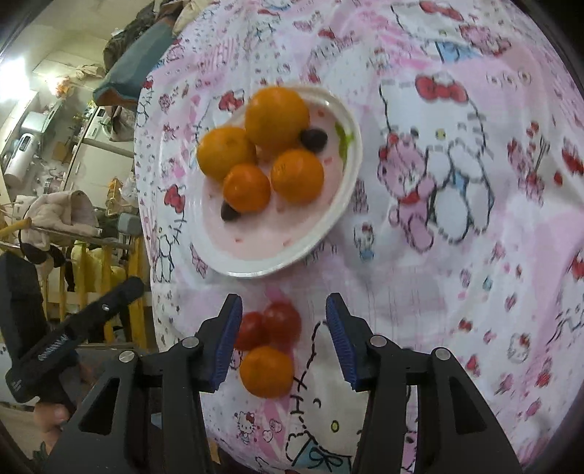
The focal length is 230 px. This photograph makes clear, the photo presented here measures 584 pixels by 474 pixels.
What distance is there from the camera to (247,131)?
188mm

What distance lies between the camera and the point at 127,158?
199.7 cm

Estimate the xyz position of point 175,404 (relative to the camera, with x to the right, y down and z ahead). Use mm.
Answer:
(-31, 46, 47)

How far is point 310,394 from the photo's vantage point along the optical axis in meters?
0.144

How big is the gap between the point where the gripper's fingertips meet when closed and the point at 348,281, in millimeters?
49

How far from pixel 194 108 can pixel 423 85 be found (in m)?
0.334

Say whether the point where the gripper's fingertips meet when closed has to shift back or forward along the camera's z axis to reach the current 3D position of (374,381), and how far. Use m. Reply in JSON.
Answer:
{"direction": "back", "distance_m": 0.068}

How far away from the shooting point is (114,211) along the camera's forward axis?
1.596 metres

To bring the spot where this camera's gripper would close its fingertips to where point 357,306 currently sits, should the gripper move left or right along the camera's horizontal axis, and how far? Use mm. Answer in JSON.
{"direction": "right", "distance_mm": 49}

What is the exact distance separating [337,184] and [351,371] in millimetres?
128

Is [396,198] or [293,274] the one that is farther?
[293,274]

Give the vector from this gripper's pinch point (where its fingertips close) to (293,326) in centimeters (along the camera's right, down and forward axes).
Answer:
(0.6, 2.4, 2.9)

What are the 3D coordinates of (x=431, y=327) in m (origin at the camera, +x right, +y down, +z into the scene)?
(0.090, 0.051, 0.109)

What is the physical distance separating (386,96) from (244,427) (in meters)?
0.316

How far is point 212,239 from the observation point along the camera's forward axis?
218mm

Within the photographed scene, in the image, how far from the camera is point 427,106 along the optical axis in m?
0.116

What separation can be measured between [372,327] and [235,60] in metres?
0.416

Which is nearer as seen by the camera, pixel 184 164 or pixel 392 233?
pixel 392 233

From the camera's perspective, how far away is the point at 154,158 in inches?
14.76

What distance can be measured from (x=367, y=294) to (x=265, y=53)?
30.8 centimetres

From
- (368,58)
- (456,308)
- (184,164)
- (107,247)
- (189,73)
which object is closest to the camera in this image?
(456,308)

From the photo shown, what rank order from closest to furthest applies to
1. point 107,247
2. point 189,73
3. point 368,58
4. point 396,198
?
point 396,198 → point 368,58 → point 189,73 → point 107,247

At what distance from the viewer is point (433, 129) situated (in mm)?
114

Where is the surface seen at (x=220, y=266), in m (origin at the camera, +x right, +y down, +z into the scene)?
(-0.055, 0.020, 0.189)

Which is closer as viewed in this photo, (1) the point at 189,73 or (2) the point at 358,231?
(2) the point at 358,231

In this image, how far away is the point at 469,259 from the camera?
10.3 cm

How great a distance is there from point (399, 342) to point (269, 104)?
202 millimetres
